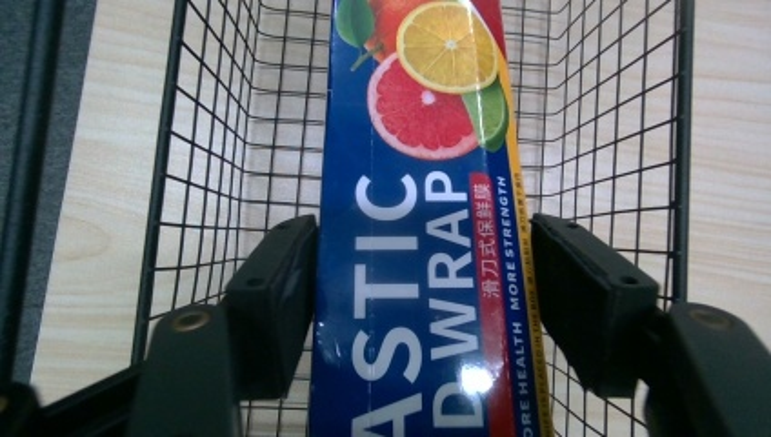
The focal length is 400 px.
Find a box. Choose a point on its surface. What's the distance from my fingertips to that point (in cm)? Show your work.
Where the fingertips would meet: at (419, 244), depth ≈ 11.4 cm
Box: at (420, 119), depth ≈ 8.8 cm
Forward = object depth - fingertip depth = 8.8 - 11.4 = -2.6 cm
Right of the fingertips ≈ -0.2 cm
Down from the fingertips ≈ -3.0 cm
Total distance = √(forward² + right² + down²) = √((-2.6)² + (-0.2)² + (-3.0)²) = 4.0 cm
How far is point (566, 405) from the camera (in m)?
0.19
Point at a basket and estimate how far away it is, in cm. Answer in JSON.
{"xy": [239, 115], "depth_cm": 17.3}
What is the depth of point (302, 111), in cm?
18.4
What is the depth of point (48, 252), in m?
0.80
